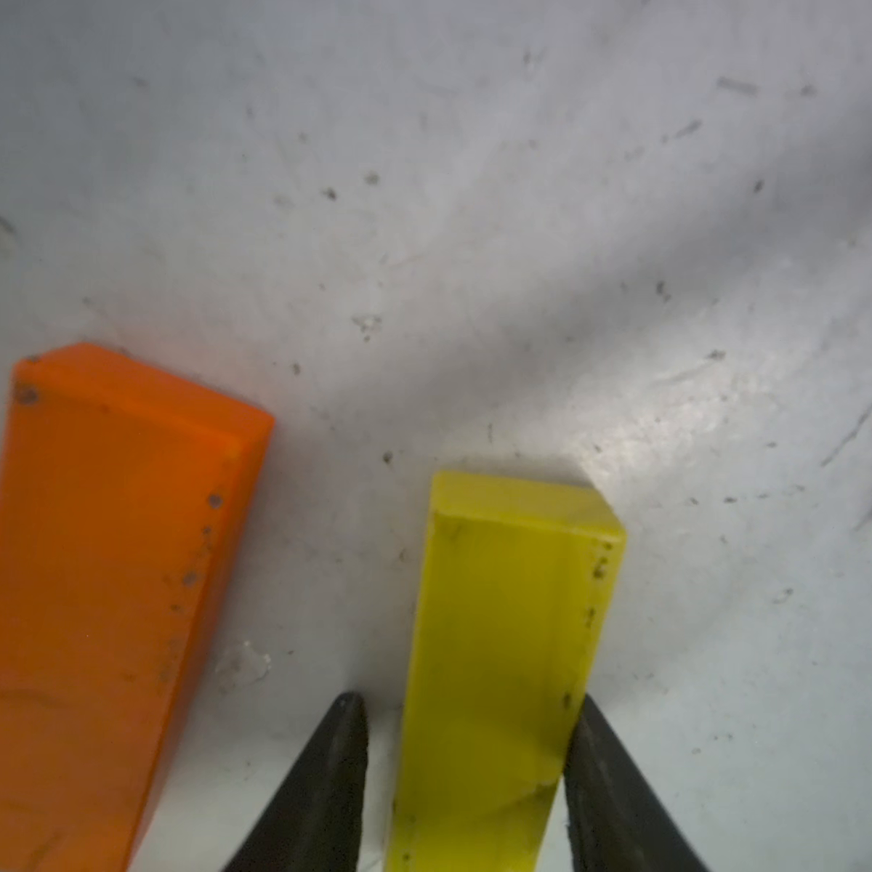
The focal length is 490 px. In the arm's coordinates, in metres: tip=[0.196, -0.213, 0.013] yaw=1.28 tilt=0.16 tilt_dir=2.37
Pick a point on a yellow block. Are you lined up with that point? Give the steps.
Yellow block: at (509, 604)
Going straight down, the gripper lands at: (452, 715)
Error right in the picture: about 0.007 m
Error up in the picture: about 0.035 m
Picture right, in the arm's axes = (cos(yaw), sin(yaw)) = (cos(1.28), sin(1.28)) = (0.287, 0.958)
Picture up, in the arm's axes = (-sin(yaw), cos(yaw)) = (-0.958, 0.287)
Move = error right * picture right + error up * picture up = 0.007 * (0.287, 0.958) + 0.035 * (-0.958, 0.287) = (-0.032, 0.017) m
Target = tip + move = (0.196, -0.213) + (-0.032, 0.017) = (0.164, -0.196) m
Length of the move = sqrt((-0.032)^2 + 0.017^2) = 0.036 m
Lined up (within 0.02 m)? 0.036 >= 0.02, so no
